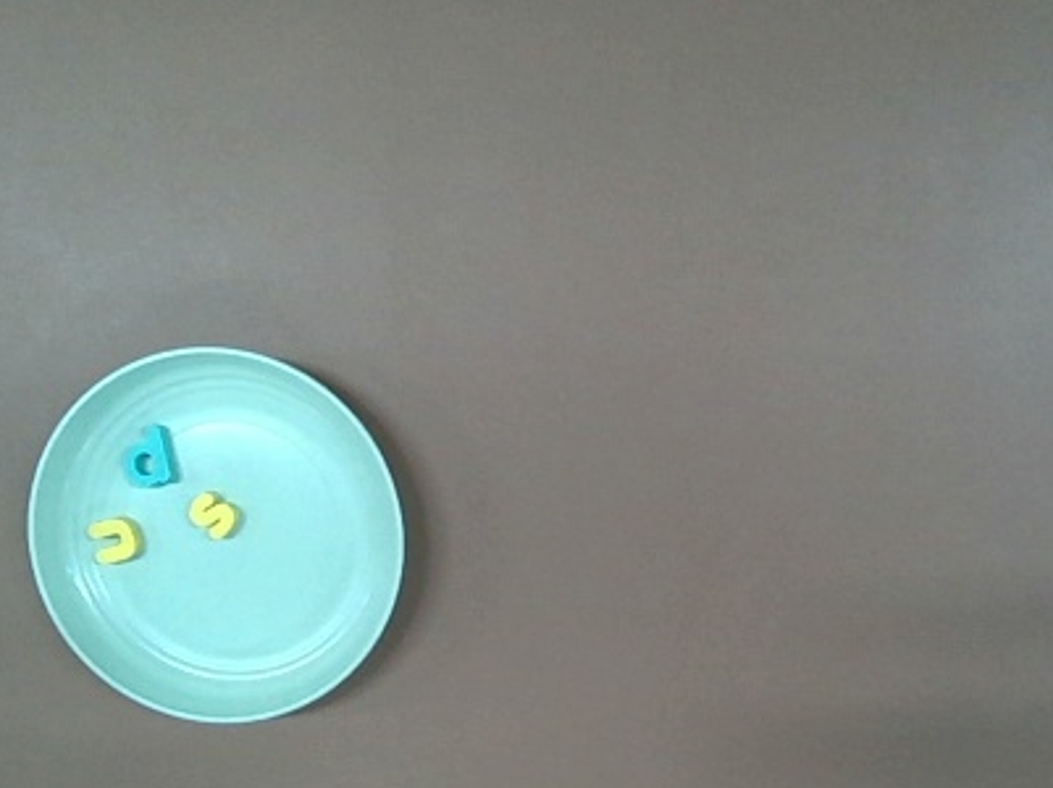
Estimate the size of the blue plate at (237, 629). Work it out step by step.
Physical size ≈ 19.8 cm
Edges: (216, 348), (216, 721)
Size in pixels = 721 - 348 = 373 px
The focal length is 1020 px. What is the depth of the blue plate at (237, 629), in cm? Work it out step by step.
Depth = focal length * physical size / size in pixels = 1020 * 19.8 / 373 = 54.1 cm
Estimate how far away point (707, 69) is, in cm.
51.8
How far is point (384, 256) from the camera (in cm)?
53.4
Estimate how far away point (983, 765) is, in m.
0.558
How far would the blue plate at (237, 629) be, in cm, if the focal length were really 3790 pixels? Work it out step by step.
Depth = focal length * physical size / size in pixels = 3790 * 19.8 / 373 = 201.2 cm
